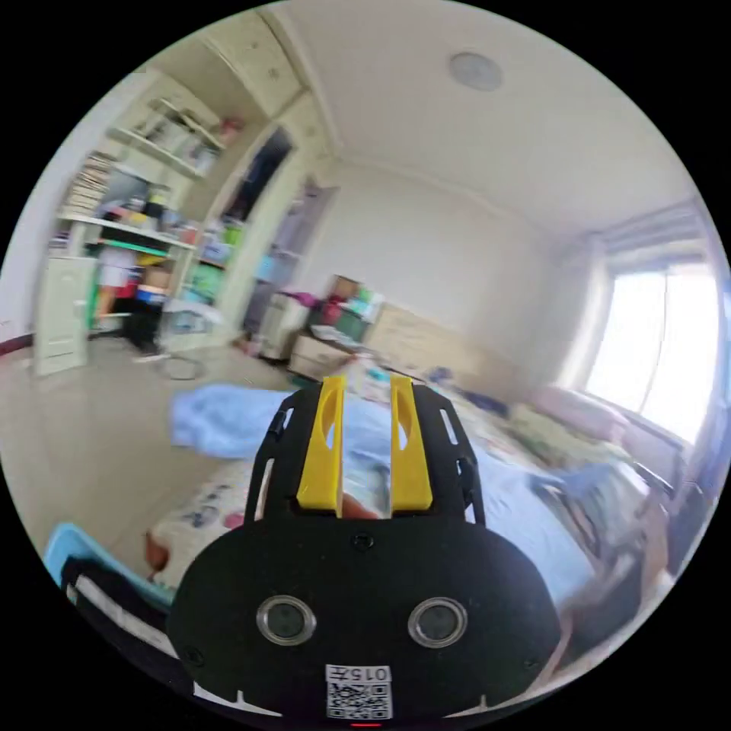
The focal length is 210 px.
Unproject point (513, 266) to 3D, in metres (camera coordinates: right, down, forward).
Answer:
(3.163, -2.323, 3.682)

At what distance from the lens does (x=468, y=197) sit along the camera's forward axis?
354.9 cm

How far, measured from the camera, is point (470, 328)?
398.8cm

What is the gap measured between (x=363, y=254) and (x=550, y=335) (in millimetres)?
3972

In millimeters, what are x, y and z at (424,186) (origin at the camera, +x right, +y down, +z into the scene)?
(1243, -4142, 3589)

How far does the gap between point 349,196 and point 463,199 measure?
2.546 meters

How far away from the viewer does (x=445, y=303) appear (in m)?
3.963

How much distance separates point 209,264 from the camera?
2.404m

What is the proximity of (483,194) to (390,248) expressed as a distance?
2.756m

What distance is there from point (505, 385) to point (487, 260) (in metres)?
2.693

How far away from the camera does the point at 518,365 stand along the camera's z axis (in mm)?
3998

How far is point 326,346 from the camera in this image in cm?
322.5

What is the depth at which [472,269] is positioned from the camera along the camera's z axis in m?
3.812

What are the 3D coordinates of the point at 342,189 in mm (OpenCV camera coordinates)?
(-590, -4058, 3666)

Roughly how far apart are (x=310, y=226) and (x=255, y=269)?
153.9cm

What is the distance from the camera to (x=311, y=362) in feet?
10.770

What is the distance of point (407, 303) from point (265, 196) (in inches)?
129.37

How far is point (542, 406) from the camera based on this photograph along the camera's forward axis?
2.163m
